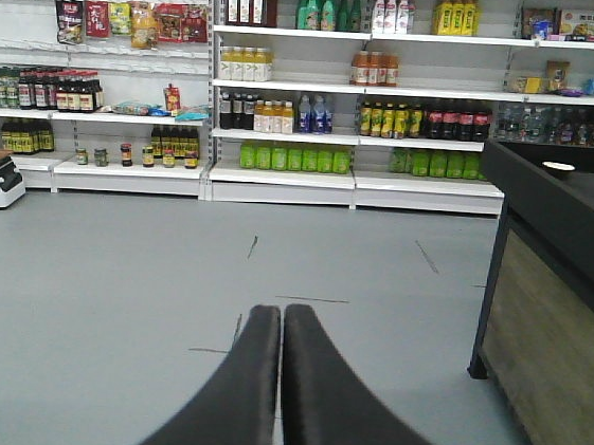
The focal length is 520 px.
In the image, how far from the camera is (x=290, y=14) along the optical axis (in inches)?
124.62

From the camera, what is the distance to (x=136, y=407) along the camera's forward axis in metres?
1.453

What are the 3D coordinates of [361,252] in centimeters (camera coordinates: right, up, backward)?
(31.5, -14.6, -257.7)

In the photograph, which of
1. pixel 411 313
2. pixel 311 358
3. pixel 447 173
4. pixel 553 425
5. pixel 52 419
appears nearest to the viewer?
pixel 311 358

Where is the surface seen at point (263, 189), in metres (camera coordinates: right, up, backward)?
(-0.207, 0.198, -3.156)

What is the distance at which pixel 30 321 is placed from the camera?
181.3 cm

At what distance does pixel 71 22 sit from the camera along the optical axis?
3.157 metres

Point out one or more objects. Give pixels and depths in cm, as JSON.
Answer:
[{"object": "stocked shelves", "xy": [284, 177], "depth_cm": 322.5}, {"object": "dark desk", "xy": [565, 240], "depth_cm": 105.1}]

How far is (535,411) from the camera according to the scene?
126.1 centimetres

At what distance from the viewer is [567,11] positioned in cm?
307.2

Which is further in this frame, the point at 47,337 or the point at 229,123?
the point at 229,123

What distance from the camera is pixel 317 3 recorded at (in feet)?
9.525

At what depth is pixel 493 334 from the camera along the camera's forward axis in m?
1.543

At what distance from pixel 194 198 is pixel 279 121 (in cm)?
70.2

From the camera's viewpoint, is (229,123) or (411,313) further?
(229,123)

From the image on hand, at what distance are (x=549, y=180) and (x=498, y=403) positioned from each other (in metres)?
0.772

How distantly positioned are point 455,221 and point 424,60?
1.013 m

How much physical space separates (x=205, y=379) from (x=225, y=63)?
1991 millimetres
